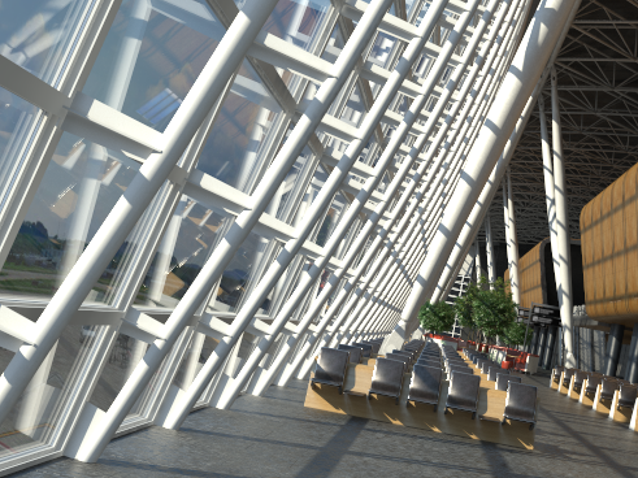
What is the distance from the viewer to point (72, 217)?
670cm

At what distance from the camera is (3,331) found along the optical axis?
18.7ft

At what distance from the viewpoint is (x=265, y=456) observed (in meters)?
10.3

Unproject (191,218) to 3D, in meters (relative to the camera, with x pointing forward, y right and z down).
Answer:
(9.39, -1.04, -0.16)

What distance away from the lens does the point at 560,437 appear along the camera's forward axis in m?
18.9

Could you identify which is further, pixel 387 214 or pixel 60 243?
pixel 387 214

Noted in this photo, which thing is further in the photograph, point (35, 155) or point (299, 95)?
point (299, 95)

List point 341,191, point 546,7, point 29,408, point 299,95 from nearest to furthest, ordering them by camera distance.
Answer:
point 29,408 < point 299,95 < point 341,191 < point 546,7

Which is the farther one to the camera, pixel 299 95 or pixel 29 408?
pixel 299 95

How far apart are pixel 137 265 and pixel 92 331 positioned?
610 mm

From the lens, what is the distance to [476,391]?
52.1 feet

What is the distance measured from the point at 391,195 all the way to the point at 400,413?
3.10 meters

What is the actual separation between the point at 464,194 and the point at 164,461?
591 inches

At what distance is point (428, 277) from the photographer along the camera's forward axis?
926 inches

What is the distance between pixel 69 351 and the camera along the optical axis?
7.75m

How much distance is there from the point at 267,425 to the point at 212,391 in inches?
45.9

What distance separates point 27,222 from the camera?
6.09 m

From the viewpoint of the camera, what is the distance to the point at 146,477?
26.6ft

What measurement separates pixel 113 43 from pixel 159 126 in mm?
1393

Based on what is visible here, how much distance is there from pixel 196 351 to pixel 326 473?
2.68 m

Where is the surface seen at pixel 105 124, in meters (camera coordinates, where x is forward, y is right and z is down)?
(5.73, -1.05, -0.56)

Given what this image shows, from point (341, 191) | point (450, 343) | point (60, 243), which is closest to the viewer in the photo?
point (60, 243)

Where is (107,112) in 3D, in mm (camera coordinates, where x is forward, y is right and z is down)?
(5736, -1042, -619)
